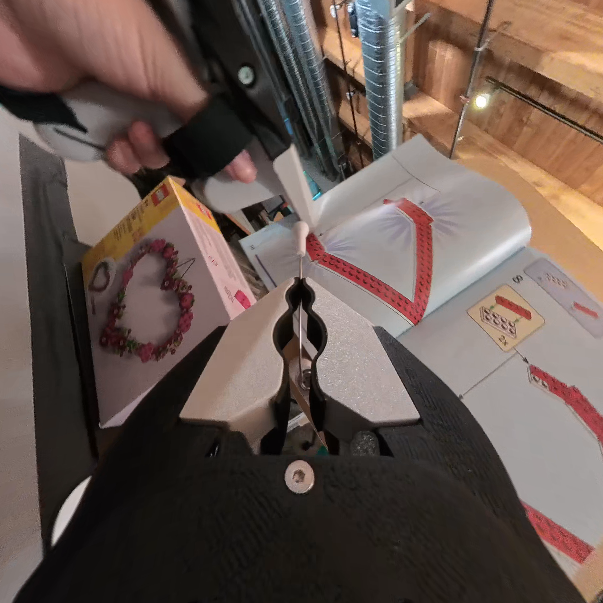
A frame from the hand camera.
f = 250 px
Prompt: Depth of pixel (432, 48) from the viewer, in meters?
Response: Approx. 2.862 meters.

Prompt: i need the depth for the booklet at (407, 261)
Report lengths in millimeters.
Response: Approx. 170 millimeters.

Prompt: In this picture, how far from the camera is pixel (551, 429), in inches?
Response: Approx. 5.7 inches.

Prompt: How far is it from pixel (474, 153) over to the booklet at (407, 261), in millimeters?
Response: Approx. 3832 millimeters.

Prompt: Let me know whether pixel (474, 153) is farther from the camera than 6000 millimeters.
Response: No.

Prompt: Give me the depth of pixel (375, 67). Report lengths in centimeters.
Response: Approx. 252.5 centimeters.

